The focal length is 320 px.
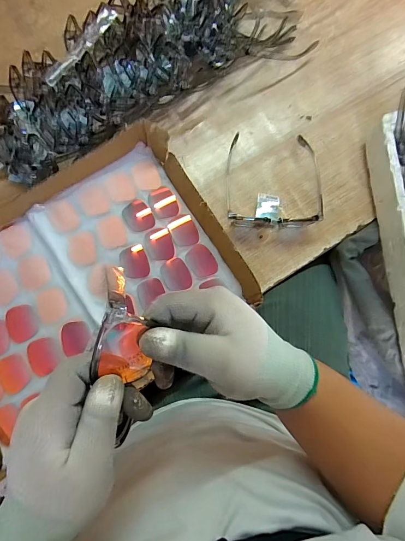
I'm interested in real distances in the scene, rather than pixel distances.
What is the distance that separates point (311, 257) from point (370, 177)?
0.16 meters

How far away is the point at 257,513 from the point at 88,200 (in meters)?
0.43

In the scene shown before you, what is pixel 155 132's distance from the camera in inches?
17.77

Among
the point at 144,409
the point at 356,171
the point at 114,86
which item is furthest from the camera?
the point at 356,171

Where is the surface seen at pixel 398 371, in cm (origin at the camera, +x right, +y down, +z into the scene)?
(30.2, 15.6, 49.3)

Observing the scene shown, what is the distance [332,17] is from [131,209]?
0.50 metres

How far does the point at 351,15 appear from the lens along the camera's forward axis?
0.58 m

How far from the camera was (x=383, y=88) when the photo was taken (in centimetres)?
56.2

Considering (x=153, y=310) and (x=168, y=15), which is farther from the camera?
(x=168, y=15)

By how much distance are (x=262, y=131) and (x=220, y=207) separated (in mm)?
153

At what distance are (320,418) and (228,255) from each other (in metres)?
0.24

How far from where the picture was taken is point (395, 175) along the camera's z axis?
46.4cm

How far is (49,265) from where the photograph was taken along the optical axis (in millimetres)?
467

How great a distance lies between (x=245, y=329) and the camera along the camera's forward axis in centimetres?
23.2

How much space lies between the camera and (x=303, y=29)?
563 mm

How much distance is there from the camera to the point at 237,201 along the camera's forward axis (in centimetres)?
51.2

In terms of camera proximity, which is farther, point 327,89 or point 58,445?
point 327,89

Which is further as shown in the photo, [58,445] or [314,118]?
[314,118]

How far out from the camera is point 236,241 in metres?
0.50

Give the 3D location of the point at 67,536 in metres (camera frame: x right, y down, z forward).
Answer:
(-0.086, 0.169, 0.202)

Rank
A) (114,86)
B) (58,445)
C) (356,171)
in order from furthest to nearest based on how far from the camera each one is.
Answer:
(356,171), (114,86), (58,445)

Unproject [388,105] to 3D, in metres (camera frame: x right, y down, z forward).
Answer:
(0.321, -0.284, 0.550)

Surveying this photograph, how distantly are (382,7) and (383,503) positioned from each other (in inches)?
30.25
